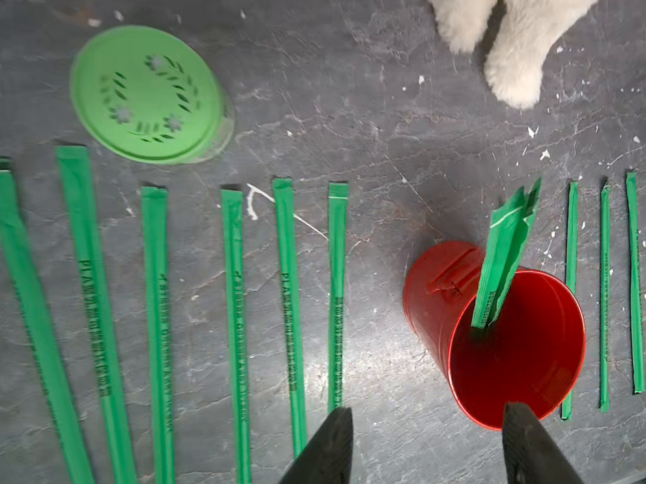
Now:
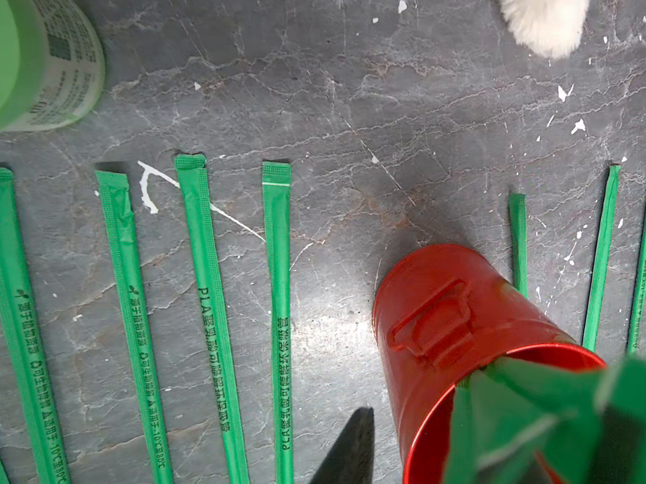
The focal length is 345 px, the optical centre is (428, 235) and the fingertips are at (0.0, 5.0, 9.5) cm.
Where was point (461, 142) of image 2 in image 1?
[463, 167]
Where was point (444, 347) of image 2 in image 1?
[467, 280]
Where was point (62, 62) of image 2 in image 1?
[225, 120]
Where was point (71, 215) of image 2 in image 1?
[200, 221]
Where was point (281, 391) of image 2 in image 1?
[336, 357]
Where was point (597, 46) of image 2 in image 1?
[552, 100]
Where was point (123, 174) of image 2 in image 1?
[239, 191]
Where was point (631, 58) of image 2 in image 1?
[577, 107]
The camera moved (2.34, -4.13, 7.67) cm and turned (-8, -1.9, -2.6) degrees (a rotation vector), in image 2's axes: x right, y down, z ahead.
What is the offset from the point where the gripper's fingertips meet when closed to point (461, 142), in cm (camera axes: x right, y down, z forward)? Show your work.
Same point in image 1: (463, 167)
Lens distortion: small
Without the rotation = (463, 167) rotated by (8, 1.9, 2.6) degrees = (480, 117)
Shift in y = 117 − 142 = -25 px
Pixels from centre = 117 − 235 = -118 px
Depth = (focal length × move down − pixels from centre × move ahead) / shift = (345 × (-4.13) − (-118) × 7.67) / (-25) = (-1424.85 − (-905.06)) / (-25) = -519.79 / (-25) = 20.8 cm
Right of the camera ≈ 1.9 cm
Down from the camera ≈ -5.3 cm
From the fingertips = (right, down, depth) − fingertips = (1.9, -5.3, 20.8) − (0.0, 5.0, 9.5) = (1.9, -10.3, 11.3) cm
Between the fingers? no
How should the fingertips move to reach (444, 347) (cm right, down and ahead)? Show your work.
Same point in image 1: (467, 280)
Lens distortion: small
Without the rotation = (467, 280) rotated by (8, 1.9, 2.6) degrees = (477, 234)
Shift in y = 234 − 347 = -113 px
Pixels from centre = 234 − 235 = -1 px
Depth = (focal length × move down − pixels from centre × move ahead) / shift = (345 × (-4.13) − (-1) × 7.67) / (-113) = (-1424.85 − (-7.67)) / (-113) = -1417.18 / (-113) = 12.5 cm
Right of the camera ≈ 0.6 cm
Down from the camera ≈ 3.8 cm
From the fingertips = (right, down, depth) − fingertips = (0.6, 3.8, 12.5) − (0.0, 5.0, 9.5) = (0.6, -1.2, 3.0) cm
Between the fingers? no
